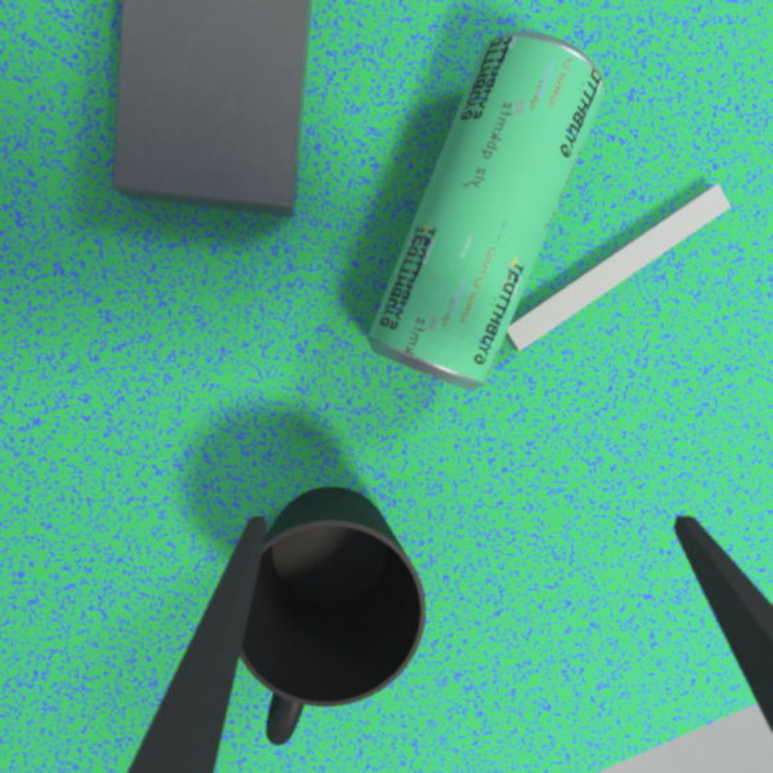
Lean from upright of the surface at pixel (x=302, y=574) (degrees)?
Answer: 90
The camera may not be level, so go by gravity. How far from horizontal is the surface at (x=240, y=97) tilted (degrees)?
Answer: 0
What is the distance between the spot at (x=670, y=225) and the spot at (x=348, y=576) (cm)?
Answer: 21.9
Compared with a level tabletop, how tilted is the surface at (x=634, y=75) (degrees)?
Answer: 0
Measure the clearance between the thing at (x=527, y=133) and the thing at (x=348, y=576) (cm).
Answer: 6.0
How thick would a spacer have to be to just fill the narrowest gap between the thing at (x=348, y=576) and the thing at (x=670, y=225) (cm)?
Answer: 9.7
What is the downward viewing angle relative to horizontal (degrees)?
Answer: 82
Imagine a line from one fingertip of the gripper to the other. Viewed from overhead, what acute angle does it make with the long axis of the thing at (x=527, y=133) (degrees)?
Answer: 68
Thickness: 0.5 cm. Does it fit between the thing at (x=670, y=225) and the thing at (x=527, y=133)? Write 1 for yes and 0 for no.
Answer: 1
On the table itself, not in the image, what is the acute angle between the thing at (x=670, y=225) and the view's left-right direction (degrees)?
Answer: 34
